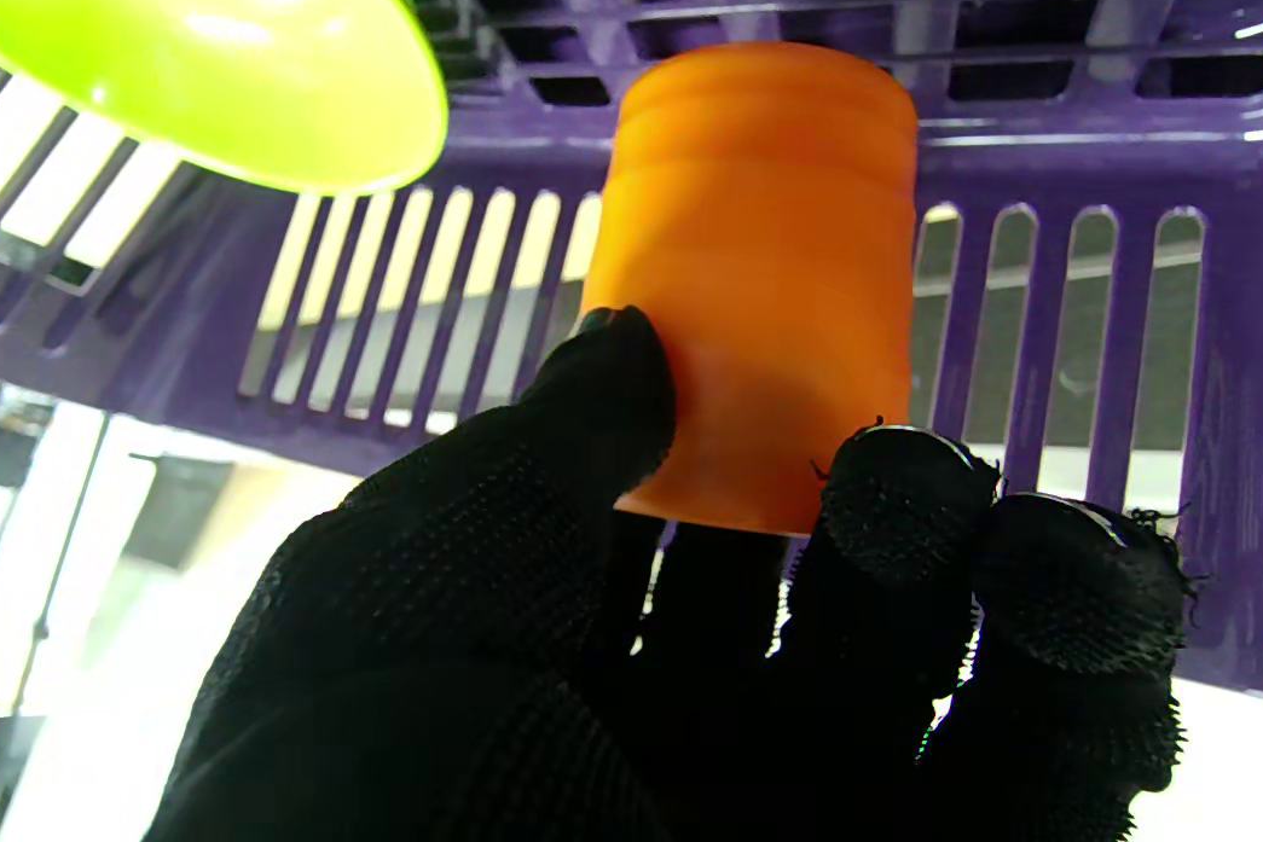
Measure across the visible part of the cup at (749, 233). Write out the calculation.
Physical span: about 9.2 cm
Opposite edges: (739, 529), (757, 42)
Apparent span = sqrt((757 - 739)^2 + (529 - 42)^2) = 487 px
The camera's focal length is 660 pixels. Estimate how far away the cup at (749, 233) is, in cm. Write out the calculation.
Depth = focal length * physical span / apparent span = 660 * 9.2 / 487 = 12.5 cm
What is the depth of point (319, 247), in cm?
28.6
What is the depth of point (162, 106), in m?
0.214
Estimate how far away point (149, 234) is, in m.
0.276
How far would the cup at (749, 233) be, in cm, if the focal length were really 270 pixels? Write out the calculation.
Depth = focal length * physical span / apparent span = 270 * 9.2 / 487 = 5.1 cm
